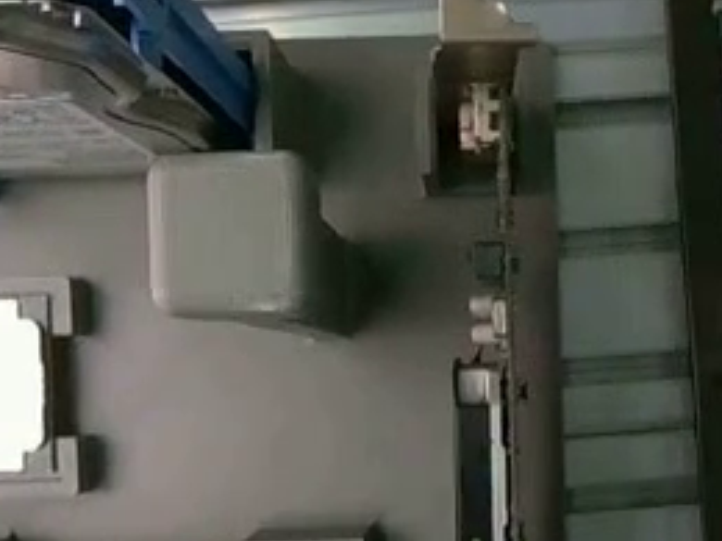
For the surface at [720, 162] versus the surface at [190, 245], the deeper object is the surface at [720, 162].
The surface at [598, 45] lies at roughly 34.0 centimeters from the camera.
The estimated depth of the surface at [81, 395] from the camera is 34.5 centimeters.
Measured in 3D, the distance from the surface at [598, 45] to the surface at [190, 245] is 18.5 centimeters.
